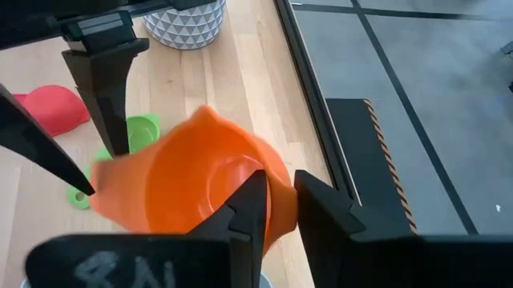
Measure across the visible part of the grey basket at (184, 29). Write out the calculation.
Actual span ≈ 10.8 cm
Edge pixels: (151, 35), (221, 21)
Span in pixels = sqrt((221 - 151)^2 + (35 - 21)^2) = 71 px
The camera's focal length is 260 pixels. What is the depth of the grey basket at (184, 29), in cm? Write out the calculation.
Distance = focal length * actual span / span in pixels = 260 * 10.8 / 71 = 39.5 cm
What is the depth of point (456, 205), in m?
1.472
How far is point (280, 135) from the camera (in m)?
0.390
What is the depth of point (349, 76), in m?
1.715
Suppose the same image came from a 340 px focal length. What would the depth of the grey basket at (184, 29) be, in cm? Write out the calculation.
Distance = focal length * actual span / span in pixels = 340 * 10.8 / 71 = 51.7 cm
